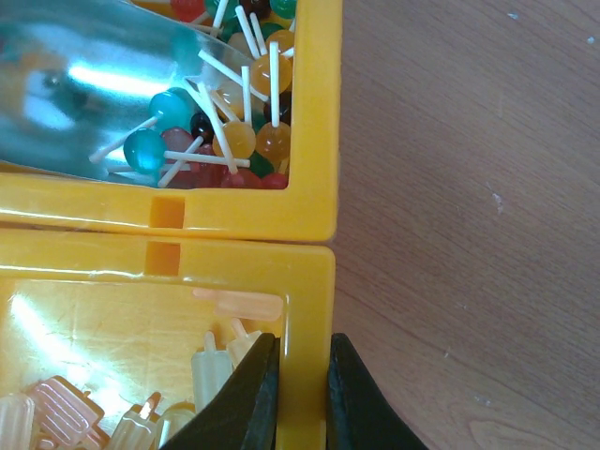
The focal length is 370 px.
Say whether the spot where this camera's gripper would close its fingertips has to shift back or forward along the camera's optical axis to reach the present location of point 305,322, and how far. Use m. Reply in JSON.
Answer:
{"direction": "back", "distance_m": 0.020}

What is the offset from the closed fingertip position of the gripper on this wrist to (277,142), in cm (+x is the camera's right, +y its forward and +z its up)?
(-0.9, 3.0, 6.2)

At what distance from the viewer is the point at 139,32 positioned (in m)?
0.126

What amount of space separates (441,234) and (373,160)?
4.2 centimetres

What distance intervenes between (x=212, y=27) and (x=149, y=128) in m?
0.051

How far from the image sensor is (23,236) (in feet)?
0.252

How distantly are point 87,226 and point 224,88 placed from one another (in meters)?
0.078

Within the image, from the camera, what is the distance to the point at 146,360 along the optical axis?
143mm

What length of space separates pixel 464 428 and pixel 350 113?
0.138 meters

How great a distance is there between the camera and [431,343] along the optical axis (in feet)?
0.488

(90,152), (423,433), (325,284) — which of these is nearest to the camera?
(325,284)

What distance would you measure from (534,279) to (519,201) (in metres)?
0.033

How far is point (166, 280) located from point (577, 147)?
0.174 meters

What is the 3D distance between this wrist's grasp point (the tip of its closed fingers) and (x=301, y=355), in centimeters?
2.1

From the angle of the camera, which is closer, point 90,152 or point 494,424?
point 90,152

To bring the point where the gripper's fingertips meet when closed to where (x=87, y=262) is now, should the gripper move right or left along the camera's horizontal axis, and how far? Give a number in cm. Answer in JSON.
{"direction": "left", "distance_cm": 4.5}

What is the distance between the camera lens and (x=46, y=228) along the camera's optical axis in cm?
7.7

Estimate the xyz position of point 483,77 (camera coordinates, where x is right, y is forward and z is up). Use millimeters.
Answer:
(80, 160, 65)

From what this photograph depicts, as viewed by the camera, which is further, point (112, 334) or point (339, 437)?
point (112, 334)

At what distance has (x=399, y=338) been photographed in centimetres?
14.9

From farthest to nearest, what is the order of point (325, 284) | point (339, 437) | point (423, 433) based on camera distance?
point (423, 433), point (325, 284), point (339, 437)

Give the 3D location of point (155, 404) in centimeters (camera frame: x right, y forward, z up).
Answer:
(-5.7, 14.2, -7.0)

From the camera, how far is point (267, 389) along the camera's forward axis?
0.067 m

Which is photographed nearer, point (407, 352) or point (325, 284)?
point (325, 284)

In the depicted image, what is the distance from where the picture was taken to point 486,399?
14.6 cm

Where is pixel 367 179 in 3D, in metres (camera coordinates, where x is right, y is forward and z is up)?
(0.029, 0.156, 0.019)

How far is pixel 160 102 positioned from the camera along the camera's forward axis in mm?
129
